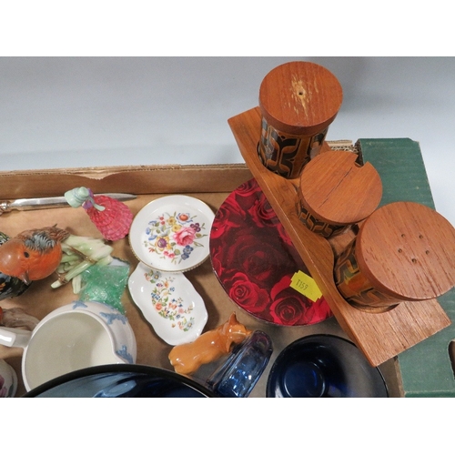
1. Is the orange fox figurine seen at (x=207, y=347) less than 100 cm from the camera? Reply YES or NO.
YES
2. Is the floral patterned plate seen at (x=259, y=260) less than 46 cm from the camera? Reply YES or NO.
NO
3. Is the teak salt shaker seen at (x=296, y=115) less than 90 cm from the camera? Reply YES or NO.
YES
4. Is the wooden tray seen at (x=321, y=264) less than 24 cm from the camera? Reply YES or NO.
NO
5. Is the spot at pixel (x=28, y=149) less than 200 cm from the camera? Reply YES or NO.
YES
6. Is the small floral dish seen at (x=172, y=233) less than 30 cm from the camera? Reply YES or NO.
NO
